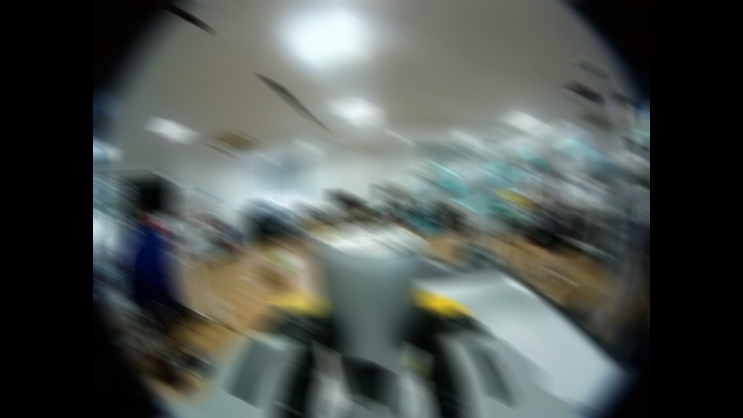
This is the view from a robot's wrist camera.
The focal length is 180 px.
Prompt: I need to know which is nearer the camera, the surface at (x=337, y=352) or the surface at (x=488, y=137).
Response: surface at (x=337, y=352)

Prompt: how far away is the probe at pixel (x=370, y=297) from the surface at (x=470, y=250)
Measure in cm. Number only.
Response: 245

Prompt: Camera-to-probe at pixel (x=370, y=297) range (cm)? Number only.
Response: 7

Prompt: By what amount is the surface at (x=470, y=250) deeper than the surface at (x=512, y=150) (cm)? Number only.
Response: 159

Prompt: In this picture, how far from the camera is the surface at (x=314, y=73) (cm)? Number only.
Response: 164

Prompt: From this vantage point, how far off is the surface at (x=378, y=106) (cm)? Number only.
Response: 280

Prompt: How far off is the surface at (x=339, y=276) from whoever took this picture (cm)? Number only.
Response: 7

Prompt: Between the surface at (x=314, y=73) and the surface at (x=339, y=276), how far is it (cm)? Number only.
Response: 245

